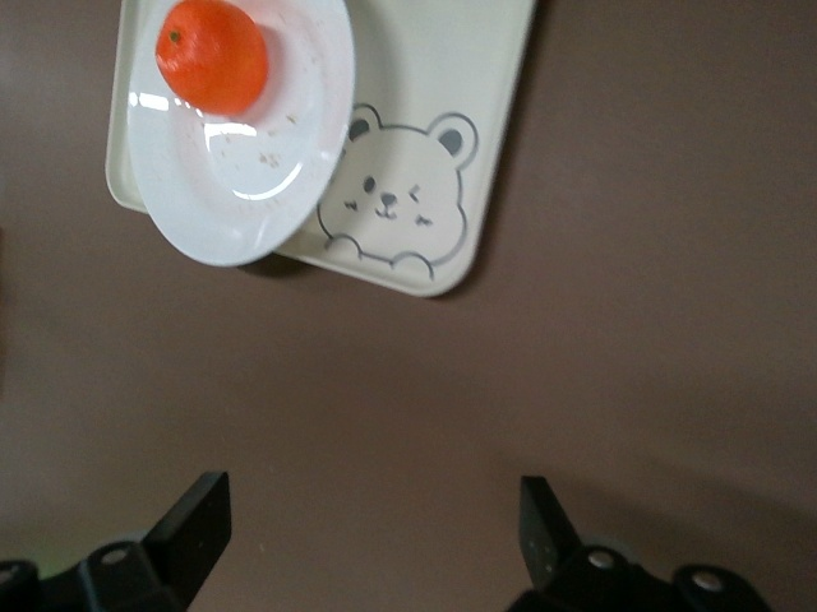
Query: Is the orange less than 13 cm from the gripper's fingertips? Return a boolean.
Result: false
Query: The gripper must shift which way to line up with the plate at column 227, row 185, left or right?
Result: left
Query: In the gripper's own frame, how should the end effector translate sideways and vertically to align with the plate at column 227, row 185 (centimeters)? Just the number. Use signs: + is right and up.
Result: (-13.2, 13.0)
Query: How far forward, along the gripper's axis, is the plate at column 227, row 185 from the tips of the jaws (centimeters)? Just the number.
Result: 24.2
